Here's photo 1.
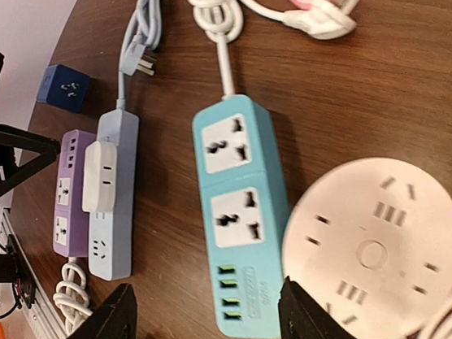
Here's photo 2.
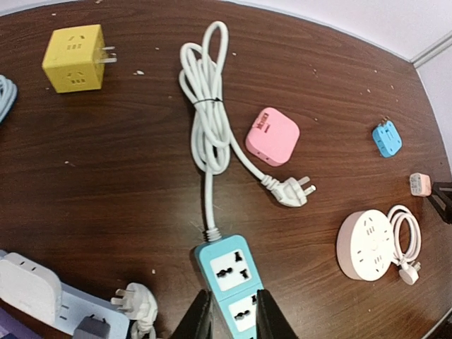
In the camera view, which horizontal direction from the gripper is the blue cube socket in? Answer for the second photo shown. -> right
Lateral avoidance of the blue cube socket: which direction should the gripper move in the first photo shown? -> right
